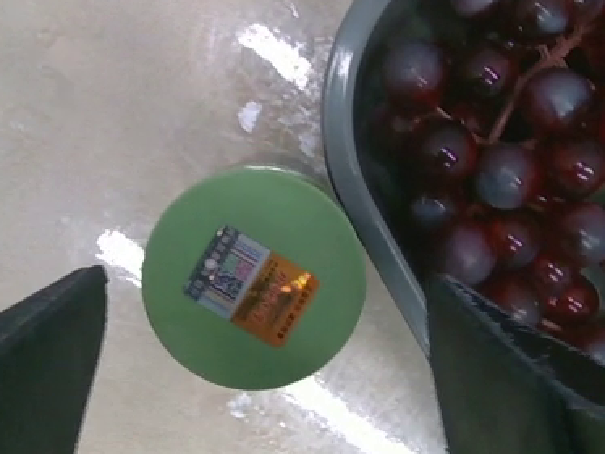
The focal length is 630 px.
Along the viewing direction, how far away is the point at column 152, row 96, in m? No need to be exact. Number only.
0.24
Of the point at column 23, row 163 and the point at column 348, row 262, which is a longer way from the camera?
point at column 23, row 163
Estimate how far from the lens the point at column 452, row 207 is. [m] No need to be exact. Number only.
0.19
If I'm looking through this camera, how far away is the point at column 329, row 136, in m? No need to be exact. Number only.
0.18
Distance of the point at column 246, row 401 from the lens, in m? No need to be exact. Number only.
0.25
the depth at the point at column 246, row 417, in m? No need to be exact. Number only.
0.25
